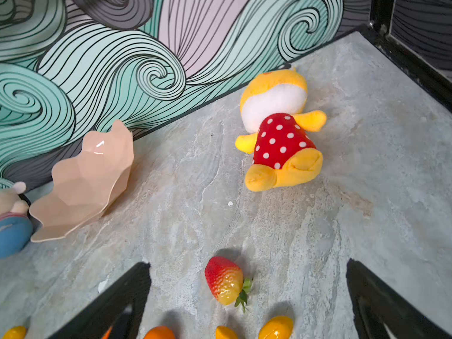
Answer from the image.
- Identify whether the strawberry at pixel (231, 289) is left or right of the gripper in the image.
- Left, judging by the image.
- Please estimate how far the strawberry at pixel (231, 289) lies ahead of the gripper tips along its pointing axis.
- Still 76 millimeters.
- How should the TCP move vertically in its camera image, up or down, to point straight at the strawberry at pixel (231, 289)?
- Down.
